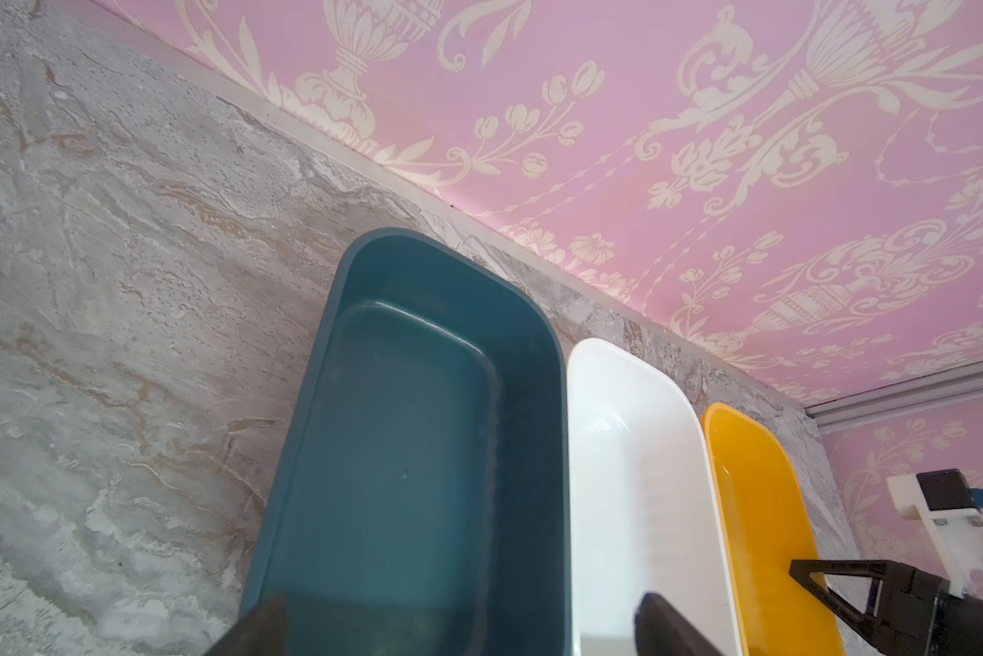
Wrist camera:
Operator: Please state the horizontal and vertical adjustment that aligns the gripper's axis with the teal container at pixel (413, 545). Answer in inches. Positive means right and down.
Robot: [-1.1, 4.6]
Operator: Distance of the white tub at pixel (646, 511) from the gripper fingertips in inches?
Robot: 13.2
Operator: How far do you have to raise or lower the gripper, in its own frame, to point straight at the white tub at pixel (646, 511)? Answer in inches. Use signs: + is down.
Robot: 7.3
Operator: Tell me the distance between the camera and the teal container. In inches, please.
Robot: 10.2
